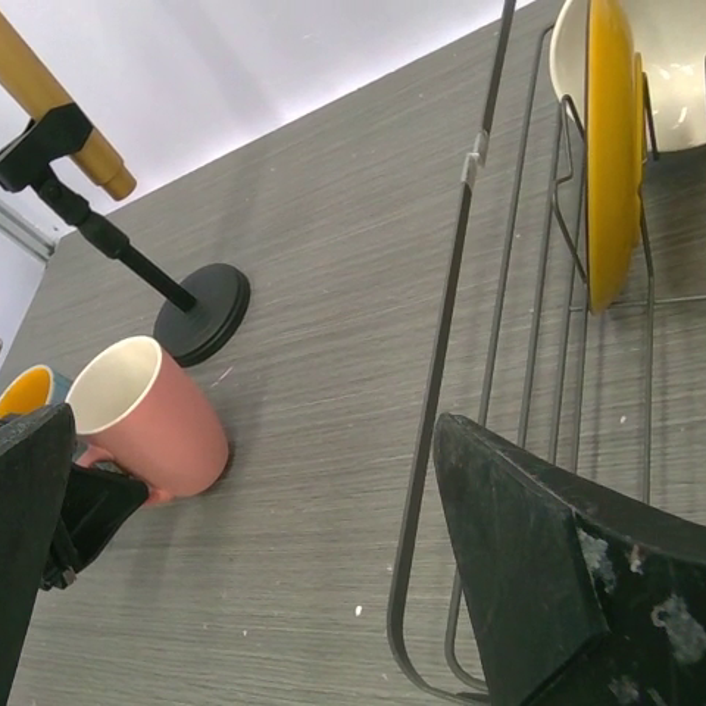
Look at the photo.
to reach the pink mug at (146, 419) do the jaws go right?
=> no
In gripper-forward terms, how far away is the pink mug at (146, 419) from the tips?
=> 143 millimeters
